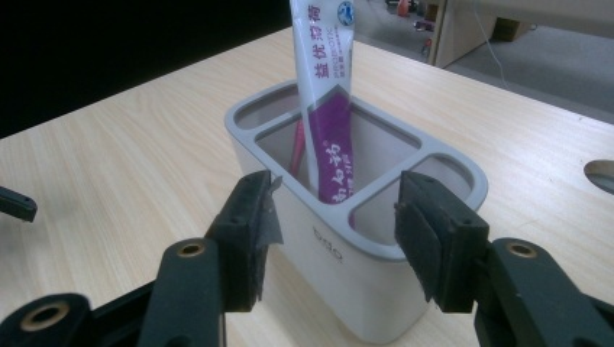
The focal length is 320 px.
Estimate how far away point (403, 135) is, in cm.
17.8
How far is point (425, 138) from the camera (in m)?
0.167
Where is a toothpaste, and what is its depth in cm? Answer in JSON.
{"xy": [323, 18], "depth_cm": 17.1}
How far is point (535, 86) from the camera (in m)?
1.585
